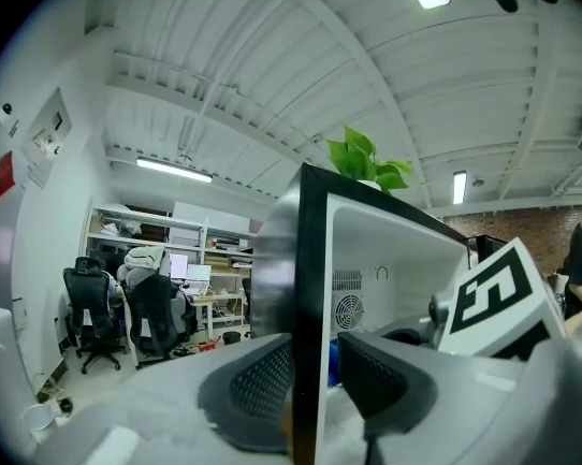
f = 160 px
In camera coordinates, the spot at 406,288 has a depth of 36.0 centimeters.
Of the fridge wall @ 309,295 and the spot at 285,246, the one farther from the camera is the spot at 285,246.
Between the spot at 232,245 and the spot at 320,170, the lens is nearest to the spot at 320,170.
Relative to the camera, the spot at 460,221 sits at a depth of 246.8 centimeters.
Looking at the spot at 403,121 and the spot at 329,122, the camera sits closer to the spot at 403,121.
